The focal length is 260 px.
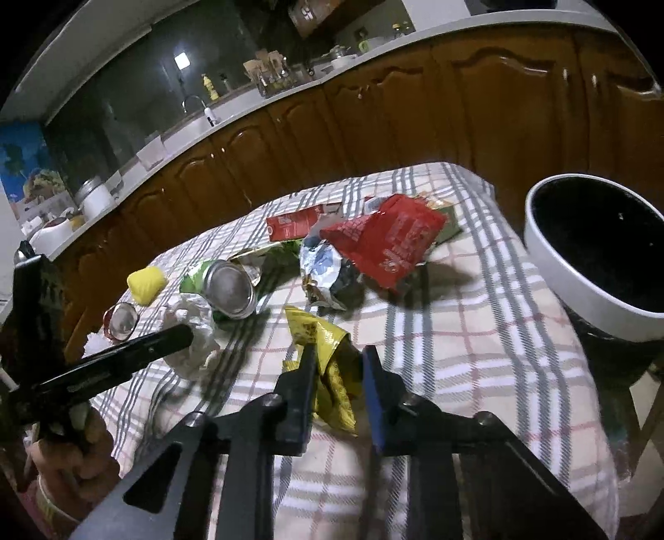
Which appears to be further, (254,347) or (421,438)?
(254,347)

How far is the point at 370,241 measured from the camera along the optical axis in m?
0.173

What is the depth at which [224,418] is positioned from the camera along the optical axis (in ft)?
0.237

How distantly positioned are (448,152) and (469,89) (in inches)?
10.68

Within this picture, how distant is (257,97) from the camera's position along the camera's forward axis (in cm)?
142.4

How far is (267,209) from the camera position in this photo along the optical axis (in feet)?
1.470

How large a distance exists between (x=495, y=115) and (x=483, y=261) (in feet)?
1.954

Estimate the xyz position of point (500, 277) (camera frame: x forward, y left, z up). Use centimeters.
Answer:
(16.3, -12.1, 0.6)

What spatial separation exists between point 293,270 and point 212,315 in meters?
0.108

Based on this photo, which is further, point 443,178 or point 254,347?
point 443,178

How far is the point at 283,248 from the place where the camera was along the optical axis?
0.885 feet

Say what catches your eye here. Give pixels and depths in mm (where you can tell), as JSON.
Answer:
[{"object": "white bin", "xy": [589, 266]}, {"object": "yellow wrapper", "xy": [327, 361], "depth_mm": 113}]

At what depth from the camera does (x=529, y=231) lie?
0.528ft

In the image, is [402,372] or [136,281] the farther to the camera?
[136,281]

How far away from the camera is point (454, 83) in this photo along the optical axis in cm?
50.4

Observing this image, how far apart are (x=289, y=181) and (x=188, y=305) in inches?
55.48

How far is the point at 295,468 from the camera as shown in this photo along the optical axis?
0.122m

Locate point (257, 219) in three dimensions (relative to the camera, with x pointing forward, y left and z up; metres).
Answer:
(0.438, 0.144, 0.118)
